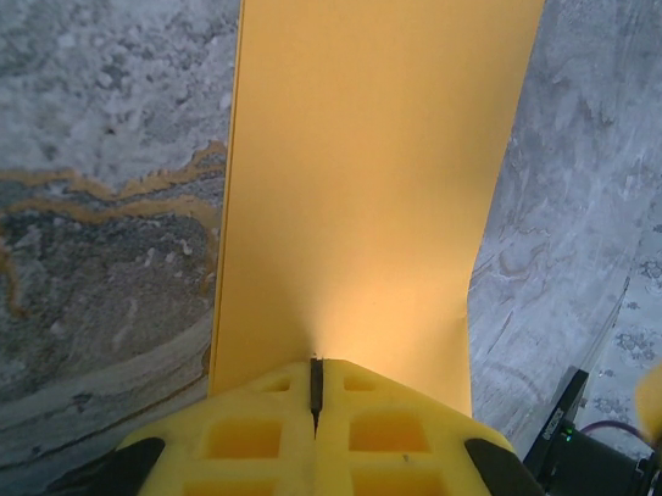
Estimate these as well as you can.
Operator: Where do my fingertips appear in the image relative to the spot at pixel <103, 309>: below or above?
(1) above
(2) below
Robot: 2
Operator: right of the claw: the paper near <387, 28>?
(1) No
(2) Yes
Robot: 2
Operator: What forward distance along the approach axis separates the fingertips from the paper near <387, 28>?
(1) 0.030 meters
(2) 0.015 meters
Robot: 2
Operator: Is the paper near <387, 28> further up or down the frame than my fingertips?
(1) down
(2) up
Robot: 2
